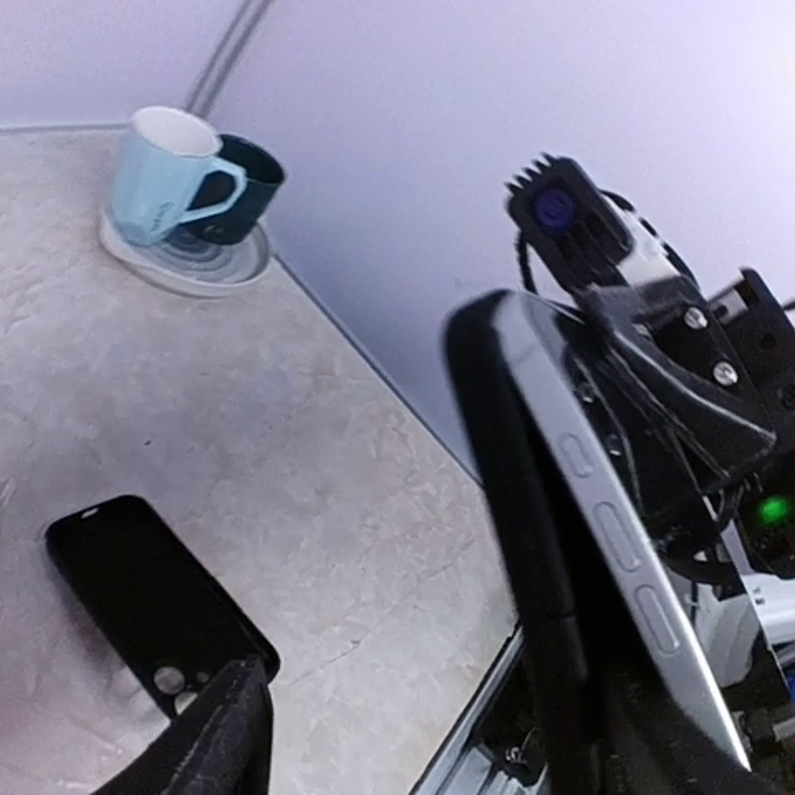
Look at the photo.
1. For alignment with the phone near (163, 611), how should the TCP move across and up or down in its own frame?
left 0.146 meters, down 0.151 meters
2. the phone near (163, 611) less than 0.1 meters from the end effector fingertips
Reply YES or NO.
NO
